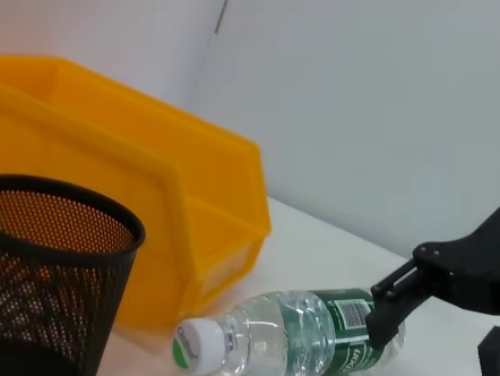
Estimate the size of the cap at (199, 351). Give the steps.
Real size ≈ 3.1 cm
Endpoints: (199, 318), (199, 374)
Size in the image = 374 - 318 = 56 px
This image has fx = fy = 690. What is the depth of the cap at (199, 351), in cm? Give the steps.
Depth = focal length * real size / size in the image = 690 * 3.1 / 56 = 38.2 cm
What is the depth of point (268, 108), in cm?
84.8
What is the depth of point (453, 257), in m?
0.39
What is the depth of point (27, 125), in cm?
42.5
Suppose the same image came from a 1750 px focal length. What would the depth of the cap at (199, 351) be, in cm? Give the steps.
Depth = focal length * real size / size in the image = 1750 * 3.1 / 56 = 96.9 cm
